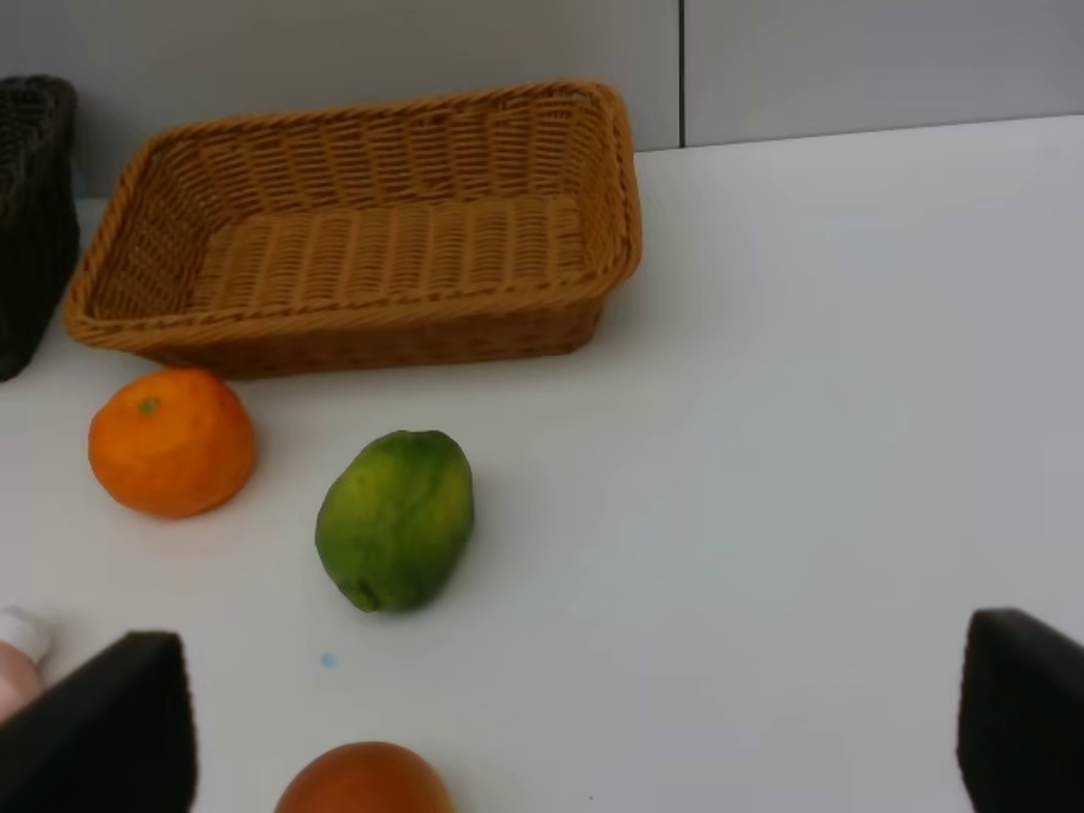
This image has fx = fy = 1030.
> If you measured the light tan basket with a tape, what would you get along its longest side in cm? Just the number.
29.7
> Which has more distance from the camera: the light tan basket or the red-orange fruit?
light tan basket
